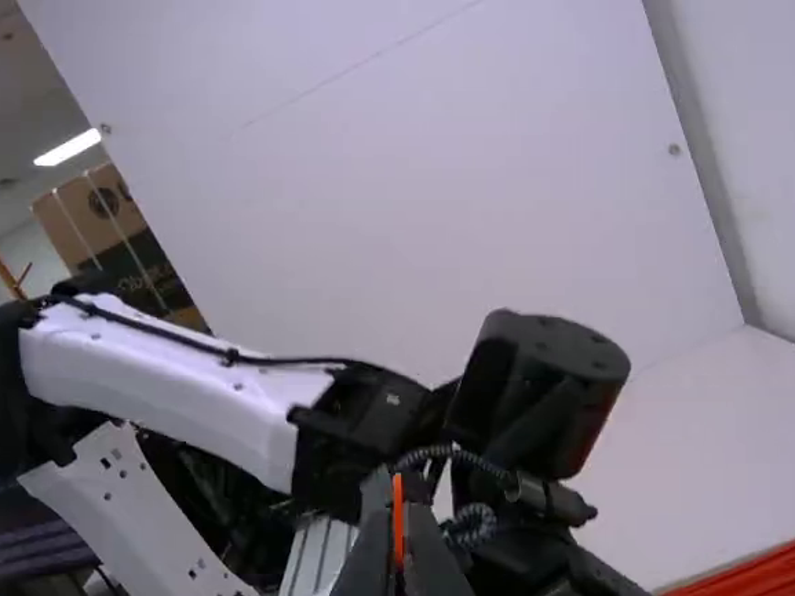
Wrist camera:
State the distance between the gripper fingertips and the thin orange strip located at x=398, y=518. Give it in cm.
about 1.1 centimetres
